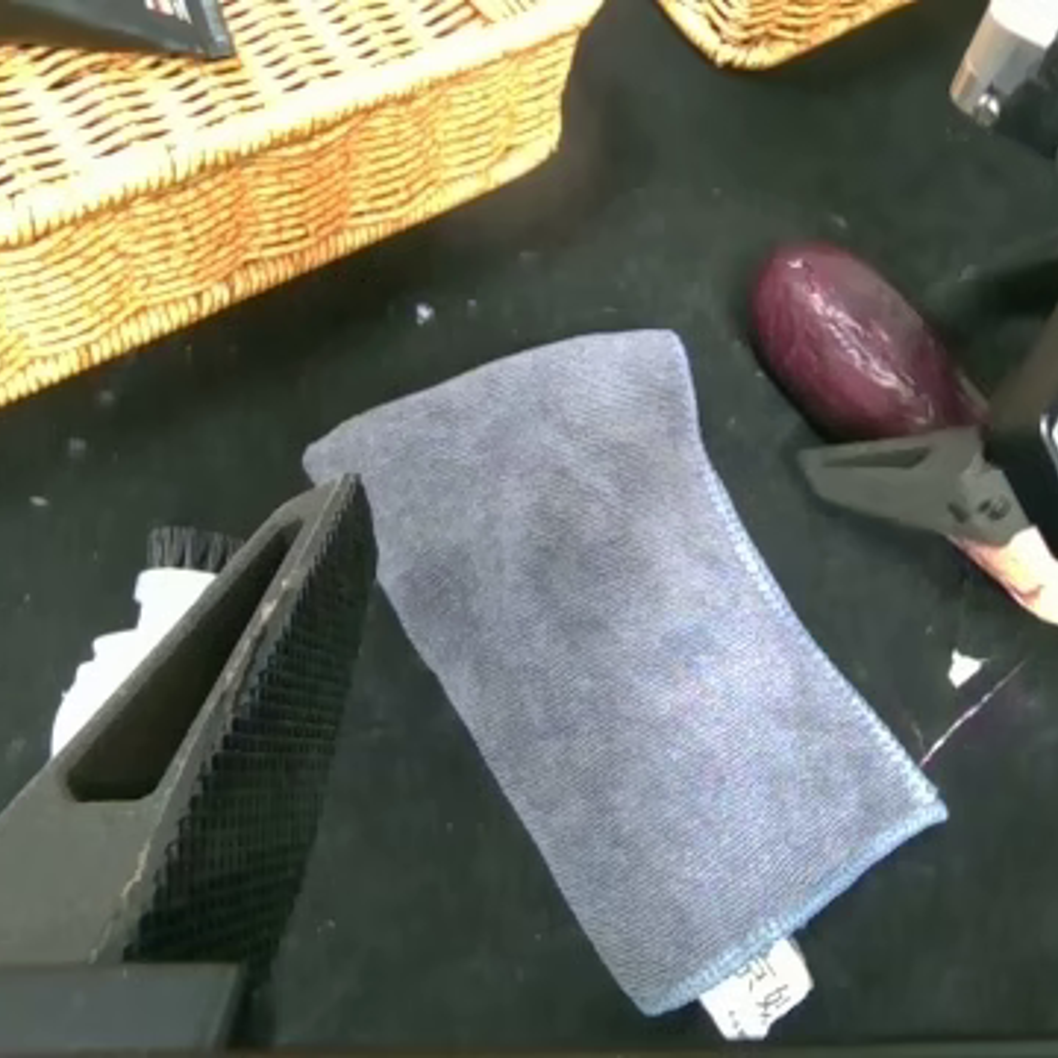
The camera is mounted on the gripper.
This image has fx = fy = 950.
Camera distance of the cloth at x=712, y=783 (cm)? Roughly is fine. 24cm.
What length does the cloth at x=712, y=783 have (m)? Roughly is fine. 0.17m.
